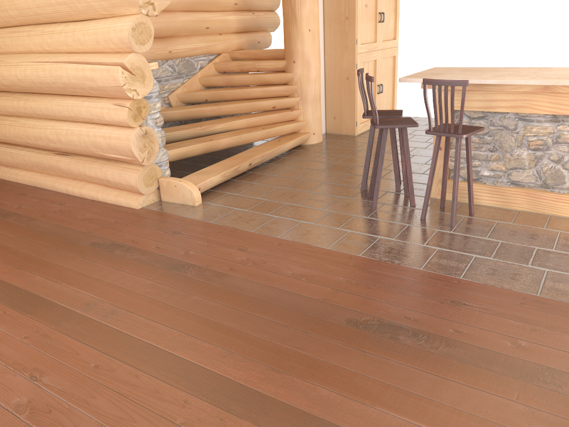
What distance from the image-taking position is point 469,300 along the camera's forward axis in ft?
11.0

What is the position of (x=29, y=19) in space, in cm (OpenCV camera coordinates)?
(-293, -222, 565)

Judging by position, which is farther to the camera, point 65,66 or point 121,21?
point 65,66

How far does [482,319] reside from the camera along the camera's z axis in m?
3.14

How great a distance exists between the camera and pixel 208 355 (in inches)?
116

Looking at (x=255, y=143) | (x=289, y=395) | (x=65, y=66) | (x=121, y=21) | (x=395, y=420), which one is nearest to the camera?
(x=395, y=420)

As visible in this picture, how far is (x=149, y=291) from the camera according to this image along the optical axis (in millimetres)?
3699

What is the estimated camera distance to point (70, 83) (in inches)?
210

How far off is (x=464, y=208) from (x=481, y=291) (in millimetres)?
1663

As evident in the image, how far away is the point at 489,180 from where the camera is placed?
4986mm

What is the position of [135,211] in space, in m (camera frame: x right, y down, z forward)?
(-1.62, -0.02, 5.36)

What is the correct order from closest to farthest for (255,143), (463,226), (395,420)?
(395,420) < (463,226) < (255,143)

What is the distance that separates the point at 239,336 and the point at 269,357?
293 millimetres

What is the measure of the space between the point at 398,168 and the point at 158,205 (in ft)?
9.15

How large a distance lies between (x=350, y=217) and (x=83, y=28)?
3.43 metres

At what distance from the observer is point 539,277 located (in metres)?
3.60

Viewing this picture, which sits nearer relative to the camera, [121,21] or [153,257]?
[153,257]

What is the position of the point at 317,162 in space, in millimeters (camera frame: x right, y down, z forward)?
(454, -719, 6889)

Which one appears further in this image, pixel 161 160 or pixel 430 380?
pixel 161 160

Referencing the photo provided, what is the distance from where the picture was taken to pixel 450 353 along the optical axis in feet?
9.34

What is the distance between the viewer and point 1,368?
292 centimetres

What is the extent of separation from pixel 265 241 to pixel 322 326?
56.6 inches

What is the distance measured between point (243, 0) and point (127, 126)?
397 cm
